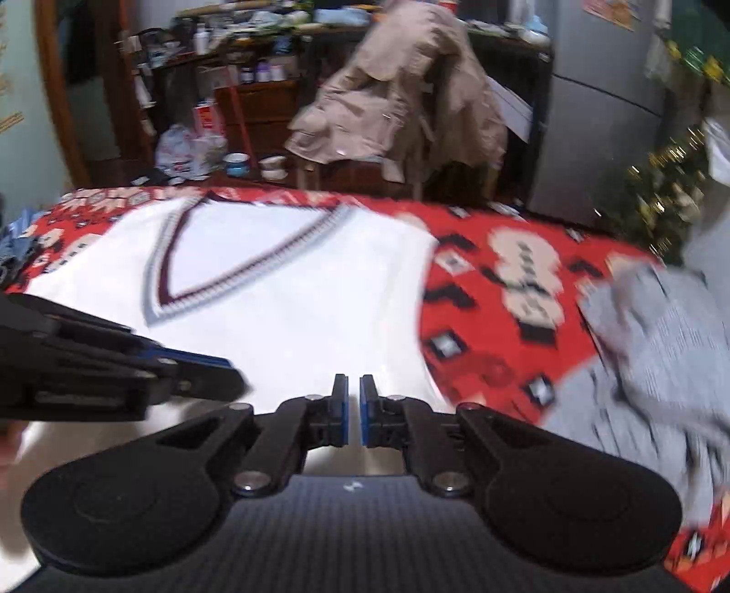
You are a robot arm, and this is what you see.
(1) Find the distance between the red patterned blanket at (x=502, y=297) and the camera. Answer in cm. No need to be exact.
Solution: 23 cm
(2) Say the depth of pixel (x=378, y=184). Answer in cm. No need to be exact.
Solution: 150 cm
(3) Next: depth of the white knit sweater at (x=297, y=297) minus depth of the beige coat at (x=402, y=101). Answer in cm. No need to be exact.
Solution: -43 cm
